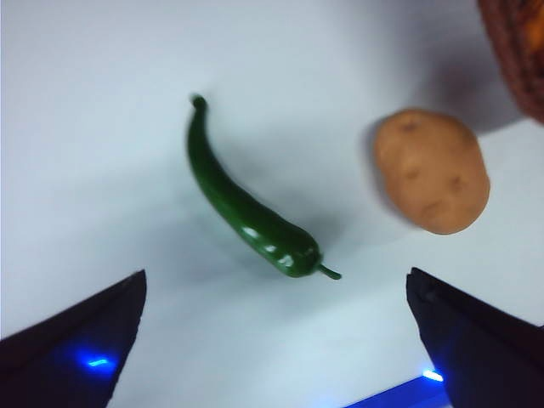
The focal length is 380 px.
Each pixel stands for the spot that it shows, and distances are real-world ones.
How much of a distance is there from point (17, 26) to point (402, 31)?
12.11 inches

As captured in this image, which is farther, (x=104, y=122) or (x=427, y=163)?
(x=104, y=122)

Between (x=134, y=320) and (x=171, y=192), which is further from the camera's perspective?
(x=171, y=192)

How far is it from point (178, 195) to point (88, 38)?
14.7cm

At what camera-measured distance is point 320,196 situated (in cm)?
29.0

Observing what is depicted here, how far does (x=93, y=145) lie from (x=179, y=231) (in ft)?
0.304

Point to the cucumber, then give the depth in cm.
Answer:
[246,202], 25.2 cm

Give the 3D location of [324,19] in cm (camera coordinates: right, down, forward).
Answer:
(3.7, -14.9, 31.3)

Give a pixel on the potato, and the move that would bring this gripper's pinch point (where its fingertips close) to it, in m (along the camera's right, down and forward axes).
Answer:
(431,170), offset (0.095, -0.048, 0.107)

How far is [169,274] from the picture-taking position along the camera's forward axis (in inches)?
10.88

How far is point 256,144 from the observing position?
0.296 m

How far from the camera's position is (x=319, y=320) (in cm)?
28.0

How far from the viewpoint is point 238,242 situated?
28.4 cm

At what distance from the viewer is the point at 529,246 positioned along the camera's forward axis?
0.296 meters

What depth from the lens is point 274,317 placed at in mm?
278

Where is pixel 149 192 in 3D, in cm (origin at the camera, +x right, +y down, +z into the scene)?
(-9.6, -0.9, 28.6)

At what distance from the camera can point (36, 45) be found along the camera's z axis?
0.304 metres

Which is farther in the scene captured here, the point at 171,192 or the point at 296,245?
the point at 171,192

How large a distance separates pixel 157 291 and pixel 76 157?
0.382 feet
